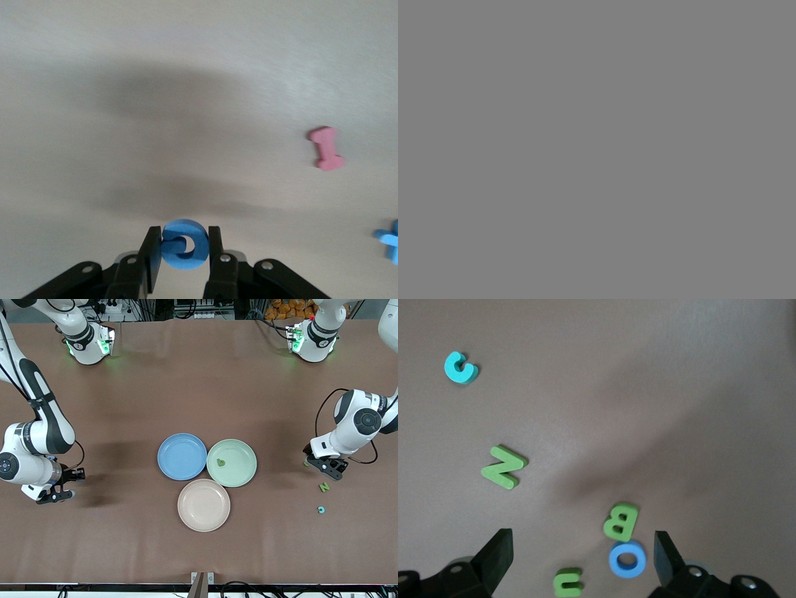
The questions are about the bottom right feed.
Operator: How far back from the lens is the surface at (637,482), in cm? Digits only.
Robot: 21.0
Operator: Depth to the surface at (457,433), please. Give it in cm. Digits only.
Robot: 21.2
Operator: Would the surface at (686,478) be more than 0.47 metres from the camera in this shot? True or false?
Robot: False
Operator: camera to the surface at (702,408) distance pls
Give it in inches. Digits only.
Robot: 7.9
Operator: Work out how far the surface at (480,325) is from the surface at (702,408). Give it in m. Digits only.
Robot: 0.198
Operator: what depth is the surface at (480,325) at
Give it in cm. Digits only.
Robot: 20.0
